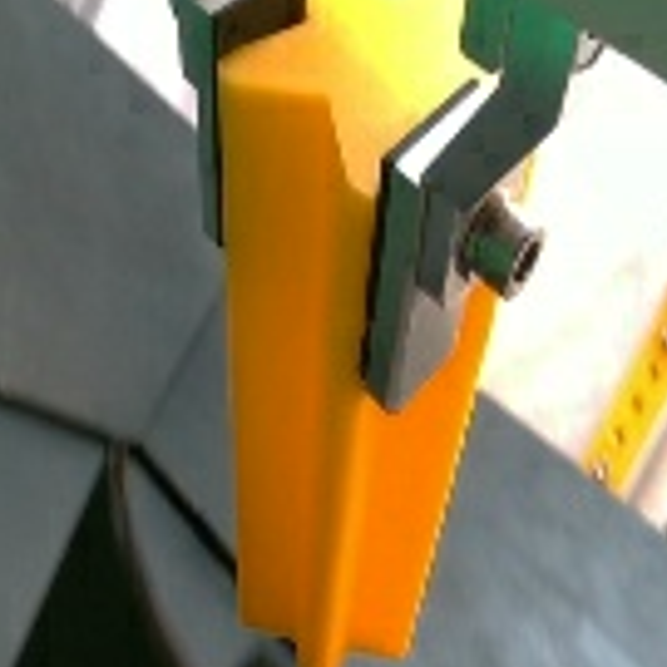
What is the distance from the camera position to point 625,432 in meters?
0.539

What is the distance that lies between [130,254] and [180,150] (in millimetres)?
93

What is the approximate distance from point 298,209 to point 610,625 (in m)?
0.342

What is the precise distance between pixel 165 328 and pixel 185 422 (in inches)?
2.19

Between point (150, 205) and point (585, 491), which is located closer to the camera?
point (585, 491)

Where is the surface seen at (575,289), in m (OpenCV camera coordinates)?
(0.184, -0.024, 0.613)

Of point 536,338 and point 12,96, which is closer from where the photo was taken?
point 12,96

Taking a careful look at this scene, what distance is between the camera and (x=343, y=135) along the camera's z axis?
0.128 meters

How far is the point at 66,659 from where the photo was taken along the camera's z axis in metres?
0.175

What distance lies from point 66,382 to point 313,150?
34.4cm

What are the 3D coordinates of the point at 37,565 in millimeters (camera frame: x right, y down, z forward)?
(-117, 69, 293)

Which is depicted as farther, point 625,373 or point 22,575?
point 625,373

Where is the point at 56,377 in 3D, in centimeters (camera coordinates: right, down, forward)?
(-15.8, 1.9, 43.2)

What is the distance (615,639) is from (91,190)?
36.2cm

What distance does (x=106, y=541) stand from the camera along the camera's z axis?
0.579 feet

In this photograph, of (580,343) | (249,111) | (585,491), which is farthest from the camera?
(580,343)

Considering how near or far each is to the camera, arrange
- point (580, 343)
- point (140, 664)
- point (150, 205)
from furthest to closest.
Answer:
point (580, 343) > point (150, 205) > point (140, 664)

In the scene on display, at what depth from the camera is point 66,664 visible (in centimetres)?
17.4

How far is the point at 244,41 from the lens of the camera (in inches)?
5.33

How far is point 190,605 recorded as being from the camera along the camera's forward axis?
0.365 m

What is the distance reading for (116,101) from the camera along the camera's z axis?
0.519m

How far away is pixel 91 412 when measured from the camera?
1.482 ft

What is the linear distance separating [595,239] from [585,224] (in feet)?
0.041
